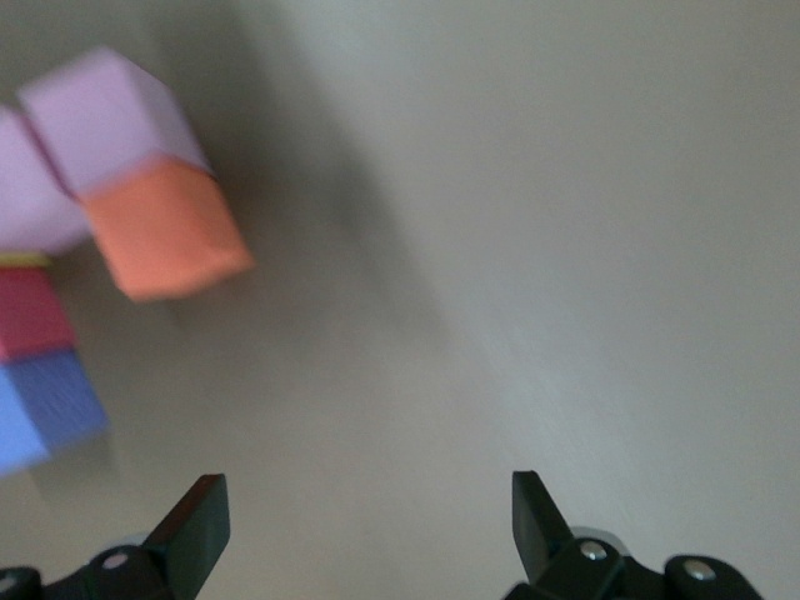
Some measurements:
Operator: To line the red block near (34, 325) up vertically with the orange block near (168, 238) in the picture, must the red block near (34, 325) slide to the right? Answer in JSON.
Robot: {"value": "yes"}
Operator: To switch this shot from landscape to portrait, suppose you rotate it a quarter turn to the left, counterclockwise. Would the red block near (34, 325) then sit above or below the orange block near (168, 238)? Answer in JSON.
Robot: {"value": "below"}
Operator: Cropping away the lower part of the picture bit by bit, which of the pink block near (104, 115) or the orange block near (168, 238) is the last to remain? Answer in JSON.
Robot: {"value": "the pink block"}
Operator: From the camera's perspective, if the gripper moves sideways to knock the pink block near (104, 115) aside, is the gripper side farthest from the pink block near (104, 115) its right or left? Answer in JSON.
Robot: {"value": "right"}
